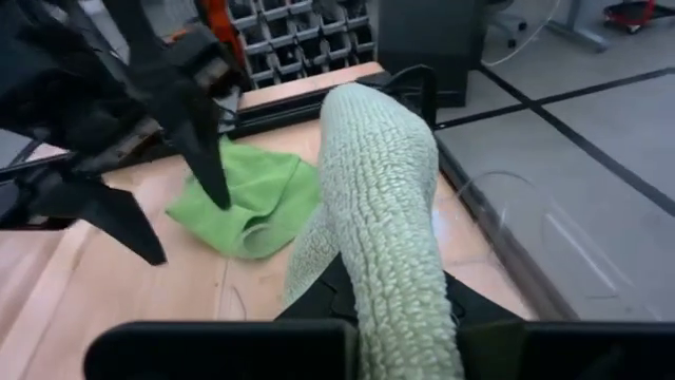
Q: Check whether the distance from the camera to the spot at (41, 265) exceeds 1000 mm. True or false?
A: False.
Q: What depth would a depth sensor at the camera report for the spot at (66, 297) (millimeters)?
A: The camera is 401 mm from the spot at (66, 297).
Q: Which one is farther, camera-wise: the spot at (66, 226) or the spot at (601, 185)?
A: The spot at (601, 185) lies farther out.
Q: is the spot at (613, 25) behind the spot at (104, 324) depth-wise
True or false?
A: True.
